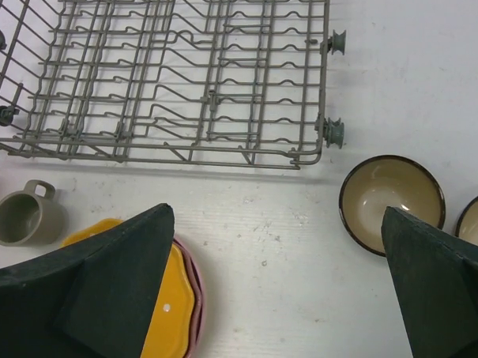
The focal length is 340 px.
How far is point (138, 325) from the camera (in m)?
0.113
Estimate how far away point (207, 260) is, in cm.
42.4
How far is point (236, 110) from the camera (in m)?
0.480
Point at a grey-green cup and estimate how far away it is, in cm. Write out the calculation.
Location: (26, 217)
Opposite edges: (27, 182), (27, 245)
Apparent size = 245 - 182 = 63 px
Actual size ~ 7.8 cm
Depth = focal length * actual size / apparent size = 340 * 7.8 / 63 = 42.1 cm
